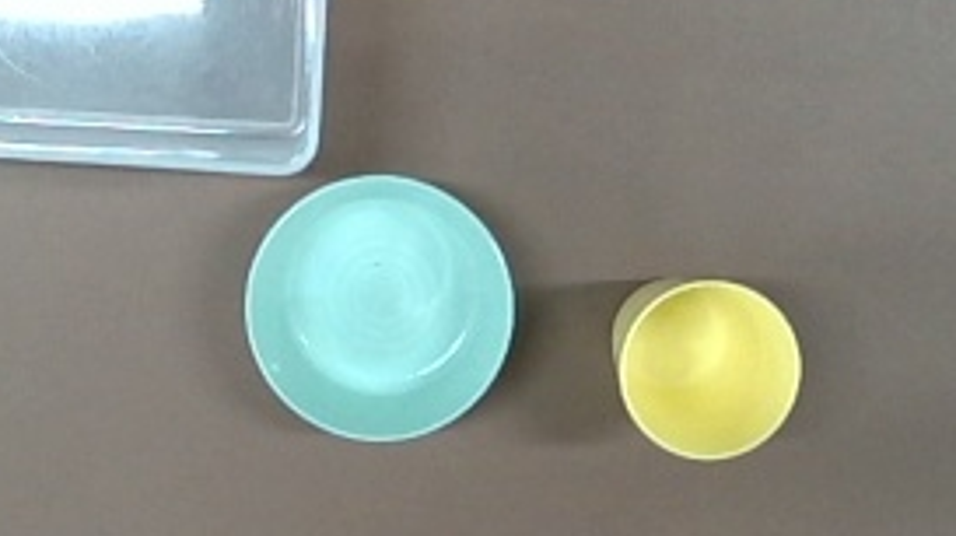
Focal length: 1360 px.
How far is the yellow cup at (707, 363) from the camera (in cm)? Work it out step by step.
Actual size ≈ 7.9 cm
Edge pixels: (707, 282), (707, 460)
Apparent size = 460 - 282 = 178 px
Depth = focal length * actual size / apparent size = 1360 * 7.9 / 178 = 60.4 cm
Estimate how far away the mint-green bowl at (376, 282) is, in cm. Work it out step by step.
Actual size ≈ 12.2 cm
Edge pixels: (246, 308), (513, 308)
Apparent size = 513 - 246 = 267 px
Depth = focal length * actual size / apparent size = 1360 * 12.2 / 267 = 62.1 cm
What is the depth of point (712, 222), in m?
0.65
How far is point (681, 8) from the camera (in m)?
0.63
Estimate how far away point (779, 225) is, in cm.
64.6
